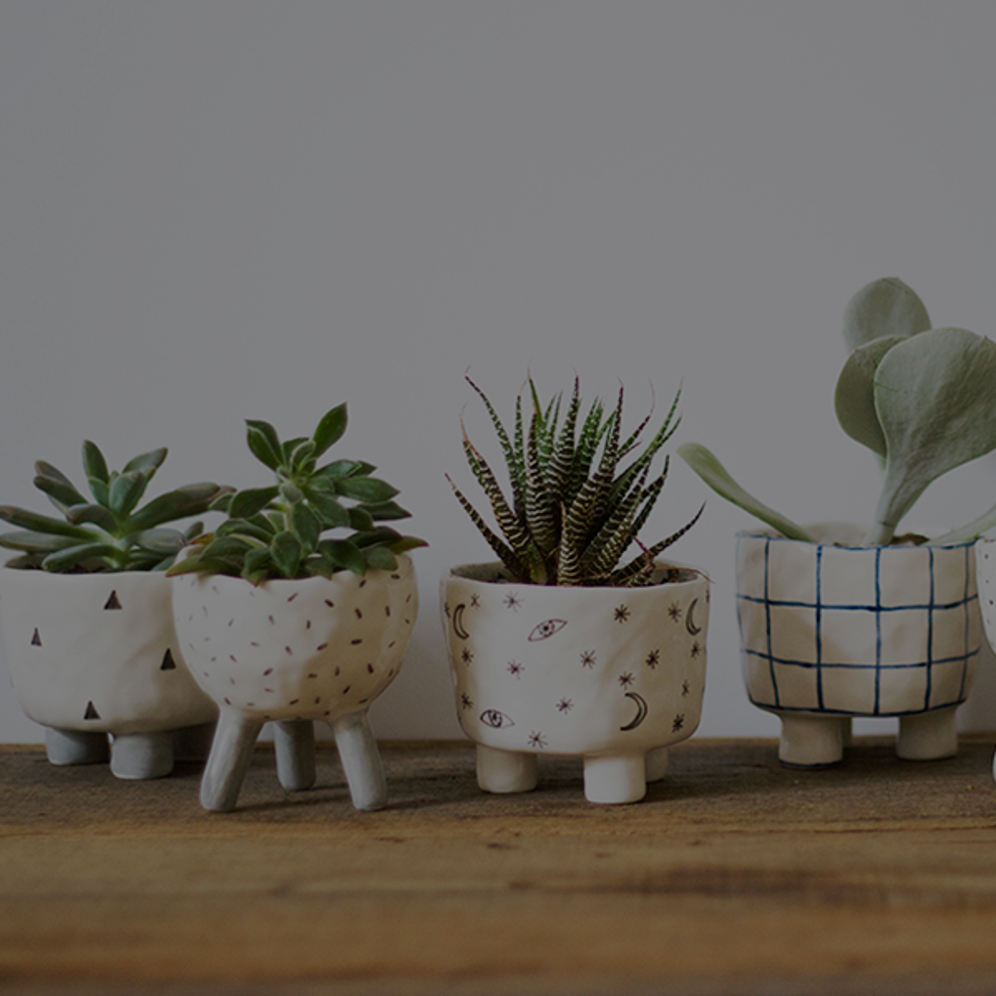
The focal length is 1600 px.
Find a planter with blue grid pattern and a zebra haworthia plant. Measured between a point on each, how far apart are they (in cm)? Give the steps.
Planter with blue grid pattern: at (857, 639), depth ~ 60.9 cm
Zebra haworthia plant: at (573, 493), depth ~ 59.9 cm
Offset across the image ~ 12.2 cm
Depth offset = 60.9 - 59.9 = 1.0 cm
Distance = sqrt(offset across the image**2 + depth offset**2) = sqrt(12.2**2 + 1.0**2) = 12.2 cm
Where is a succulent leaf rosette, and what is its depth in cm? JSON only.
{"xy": [302, 515], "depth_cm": 55.8}
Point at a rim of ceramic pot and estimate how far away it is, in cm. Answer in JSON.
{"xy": [503, 576], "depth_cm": 63.4}
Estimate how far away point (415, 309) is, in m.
0.697
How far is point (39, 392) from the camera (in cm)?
70.6
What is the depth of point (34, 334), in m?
0.706
